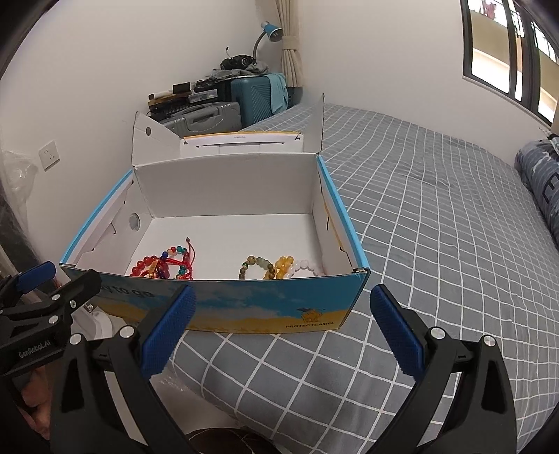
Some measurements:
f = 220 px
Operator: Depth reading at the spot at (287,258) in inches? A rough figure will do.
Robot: about 12 inches
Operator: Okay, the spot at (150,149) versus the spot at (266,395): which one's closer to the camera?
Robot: the spot at (266,395)
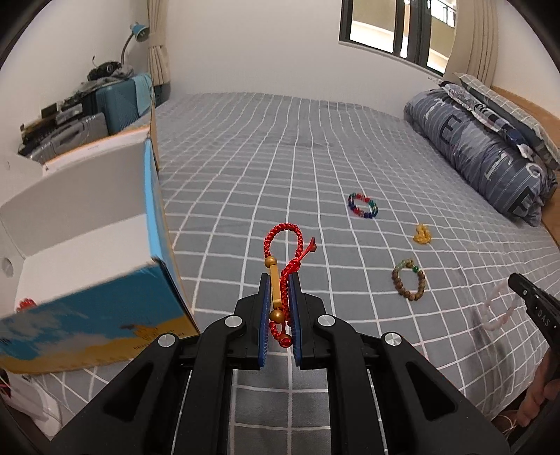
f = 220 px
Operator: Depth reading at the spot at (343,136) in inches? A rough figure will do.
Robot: about 29 inches
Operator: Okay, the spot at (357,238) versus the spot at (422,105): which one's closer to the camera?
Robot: the spot at (357,238)
